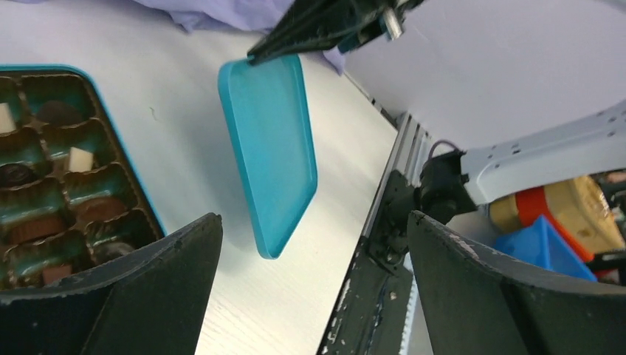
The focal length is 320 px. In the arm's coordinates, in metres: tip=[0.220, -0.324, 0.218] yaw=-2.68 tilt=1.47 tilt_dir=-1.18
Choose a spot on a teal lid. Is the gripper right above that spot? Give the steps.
Teal lid: at (261, 89)
Going straight down, the gripper lands at: (188, 299)
Gap right in the picture ≈ -0.001 m
Gap up in the picture ≈ 0.167 m
Picture right, in the arm's axes = (cos(yaw), sin(yaw)) = (cos(-2.68), sin(-2.68)) = (-0.895, -0.445)
Picture up, in the arm's axes = (-sin(yaw), cos(yaw)) = (0.445, -0.895)
Move = gap right * picture right + gap up * picture up = -0.001 * (-0.895, -0.445) + 0.167 * (0.445, -0.895) = (0.075, -0.149) m
Goal = tip + move = (0.220, -0.324) + (0.075, -0.149) = (0.295, -0.473) m
Length of the move = sqrt(0.075^2 + (-0.149)^2) = 0.167 m
Lined up (within 0.02 m)? 0.167 >= 0.02, so no
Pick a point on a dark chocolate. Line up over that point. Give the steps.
Dark chocolate: at (57, 114)
Going straight down, the gripper lands at: (188, 299)
Gap right in the picture ≈ -0.143 m
Gap up in the picture ≈ 0.123 m
Picture right, in the arm's axes = (cos(yaw), sin(yaw)) = (cos(-2.68), sin(-2.68)) = (-0.895, -0.445)
Picture up, in the arm's axes = (-sin(yaw), cos(yaw)) = (0.445, -0.895)
Move = gap right * picture right + gap up * picture up = -0.143 * (-0.895, -0.445) + 0.123 * (0.445, -0.895) = (0.183, -0.046) m
Goal = tip + move = (0.220, -0.324) + (0.183, -0.046) = (0.403, -0.370) m
Length of the move = sqrt(0.183^2 + (-0.046)^2) = 0.189 m
Lined up already (within 0.02 m)? 0.189 >= 0.02, so no
